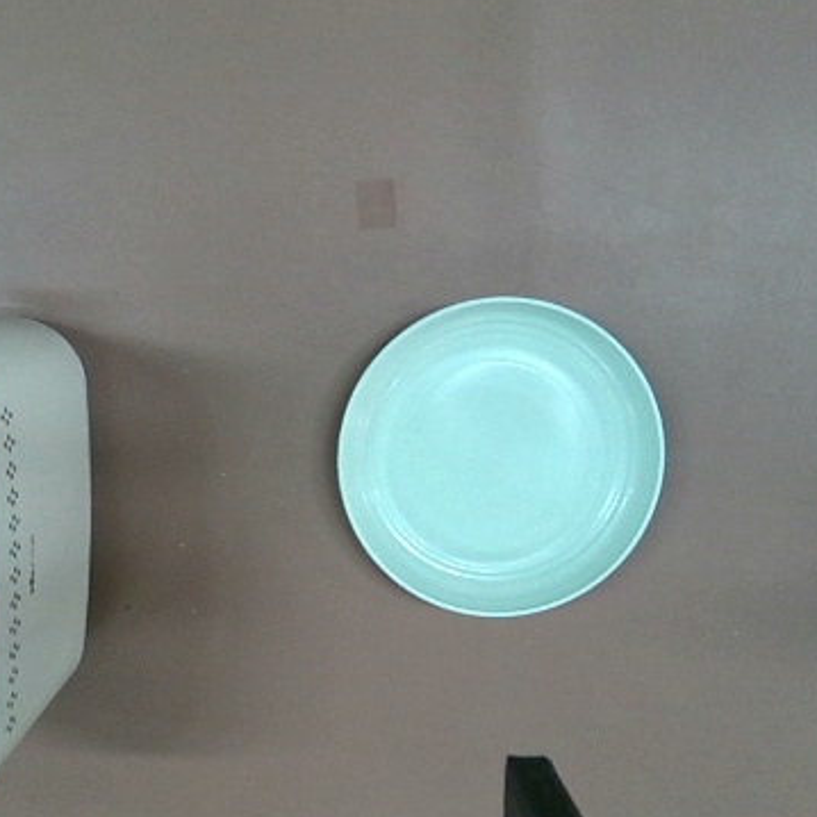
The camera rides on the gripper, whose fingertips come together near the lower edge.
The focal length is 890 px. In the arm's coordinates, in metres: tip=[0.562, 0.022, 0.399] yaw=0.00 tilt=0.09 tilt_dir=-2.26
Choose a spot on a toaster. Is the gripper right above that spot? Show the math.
Toaster: pixel (23, 529)
Spot straight below the gripper: (326, 443)
Offset right in the image ≈ -0.147 m
Offset up in the image ≈ -0.021 m
Image right, in the arm's axes = (cos(yaw), sin(yaw)) = (cos(0.00), sin(0.00)) = (1.000, 0.000)
Image up, in the arm's axes = (-sin(yaw), cos(yaw)) = (0.000, 1.000)
Move = offset right · image right + offset up · image up = -0.147 · (1.000, 0.000) + (-0.021) · (0.000, 1.000) = (-0.147, -0.021) m
Goal = tip + move = (0.562, 0.022) + (-0.147, -0.021) = (0.415, 0.001) m
Length of the move = √((-0.147)² + (-0.021)²) = 0.148 m
Lined up (within 0.02 m)? 0.148 ≥ 0.02, so no
